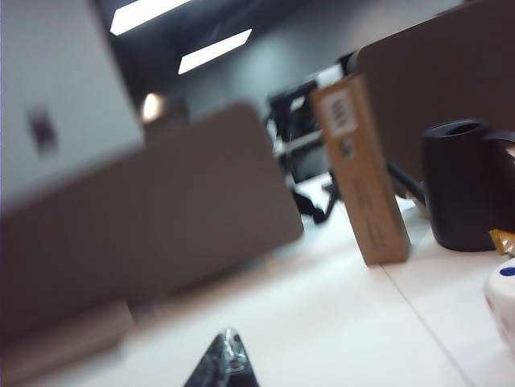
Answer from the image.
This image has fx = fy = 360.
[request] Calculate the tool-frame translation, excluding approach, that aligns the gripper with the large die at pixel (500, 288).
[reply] The sideways and vertical offset from the gripper's axis to the large die at pixel (500, 288) is 8.0 in to the right and 5.7 in down.
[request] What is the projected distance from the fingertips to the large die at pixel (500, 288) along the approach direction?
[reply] About 6.3 in.
